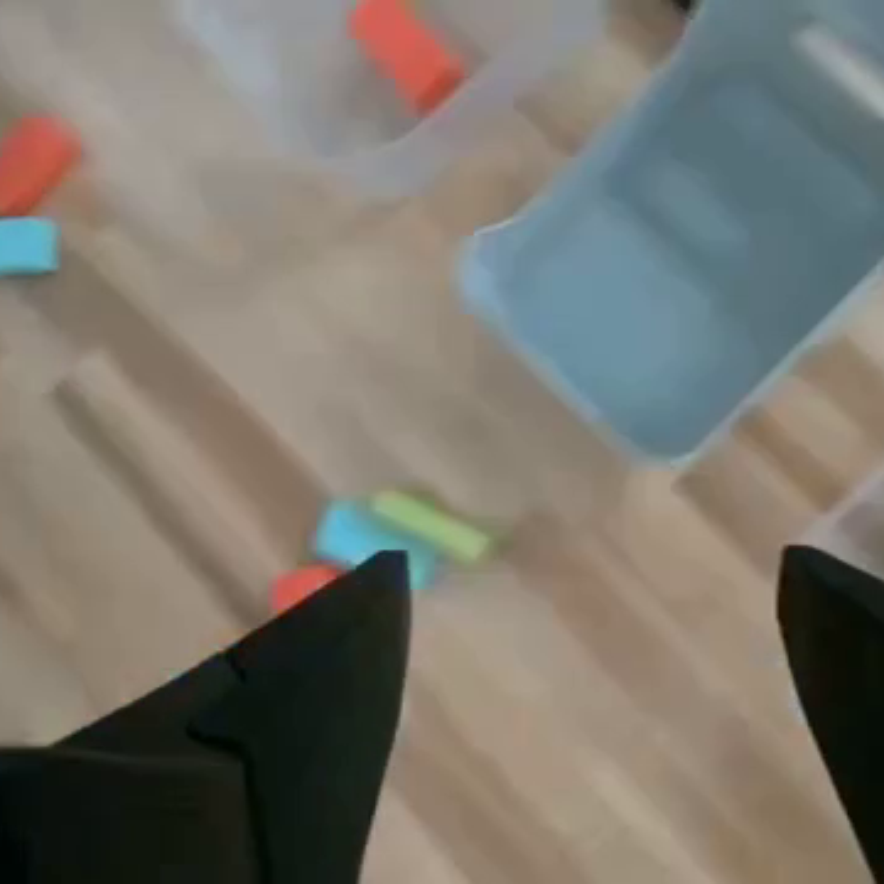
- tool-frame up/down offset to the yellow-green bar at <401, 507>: Down 0.122m
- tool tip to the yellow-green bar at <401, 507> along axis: 0.285m
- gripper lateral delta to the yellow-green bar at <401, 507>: Left 0.078m
